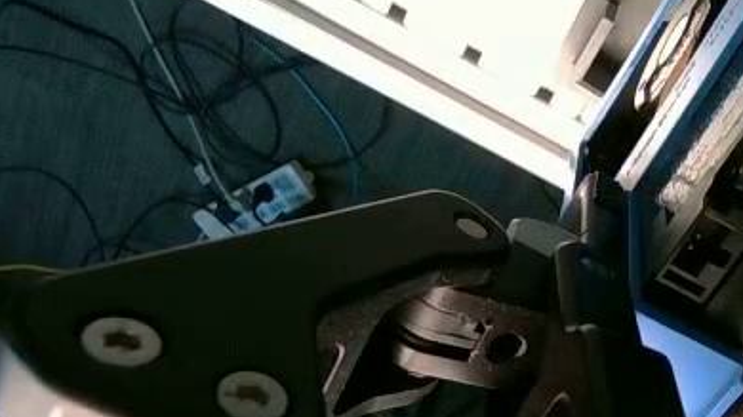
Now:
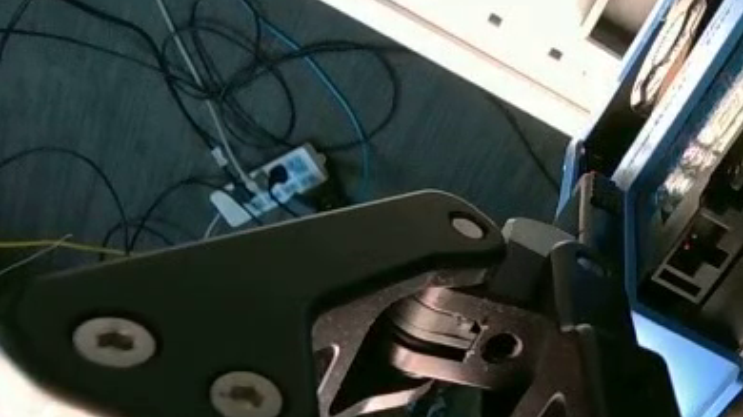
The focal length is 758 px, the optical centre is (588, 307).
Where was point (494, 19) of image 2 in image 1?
[471, 53]
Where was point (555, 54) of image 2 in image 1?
[545, 94]
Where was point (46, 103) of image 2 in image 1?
[20, 119]
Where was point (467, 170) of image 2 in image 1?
[462, 189]
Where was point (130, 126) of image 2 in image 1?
[108, 143]
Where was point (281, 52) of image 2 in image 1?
[265, 65]
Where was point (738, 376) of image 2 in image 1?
moved
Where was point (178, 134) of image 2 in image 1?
[158, 151]
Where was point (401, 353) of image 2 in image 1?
moved
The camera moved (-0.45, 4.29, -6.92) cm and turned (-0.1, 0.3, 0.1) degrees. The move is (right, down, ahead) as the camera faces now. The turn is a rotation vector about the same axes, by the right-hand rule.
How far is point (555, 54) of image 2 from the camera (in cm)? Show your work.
In image 1: (545, 94)
Lens distortion: small
With the camera's turn undone = (545, 94) rotated by (0.1, -0.3, -0.1) degrees = (541, 93)
Parallax in y = 93 − 54 = 39 px
Pixels from centre = 93 − 307 = -214 px
Depth = (focal length × move down − pixels from centre × move ahead) ÷ parallax = (758 × 4.29 − (-214) × (-6.92)) ÷ 39 = (3251.82 − 1480.88) ÷ 39 = 1770.94 ÷ 39 = 45.4 cm
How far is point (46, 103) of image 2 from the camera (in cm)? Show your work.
In image 1: (20, 119)
Lens distortion: too large to triangulate
Estimated depth ≈ 131.5 cm
